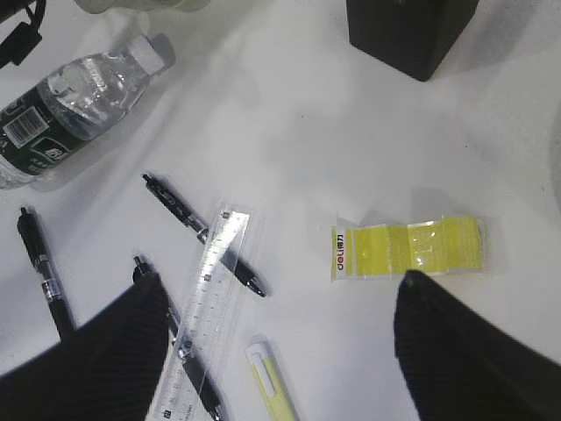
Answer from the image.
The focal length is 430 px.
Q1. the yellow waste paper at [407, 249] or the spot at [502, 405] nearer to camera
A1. the spot at [502, 405]

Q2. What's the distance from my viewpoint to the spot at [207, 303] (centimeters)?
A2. 33.9 cm

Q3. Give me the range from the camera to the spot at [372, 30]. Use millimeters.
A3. 321 mm

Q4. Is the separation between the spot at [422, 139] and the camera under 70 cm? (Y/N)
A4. Y

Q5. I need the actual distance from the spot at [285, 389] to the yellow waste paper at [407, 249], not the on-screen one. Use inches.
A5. 5.3 in

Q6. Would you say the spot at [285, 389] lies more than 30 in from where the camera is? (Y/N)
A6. N

